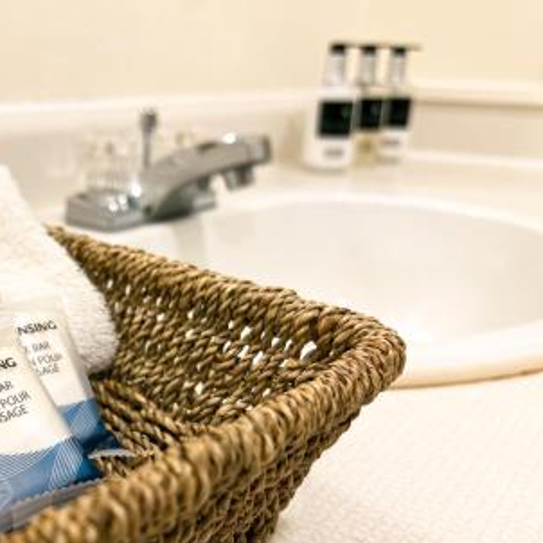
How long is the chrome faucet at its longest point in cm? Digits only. 16.1
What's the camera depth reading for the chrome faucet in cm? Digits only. 78.9
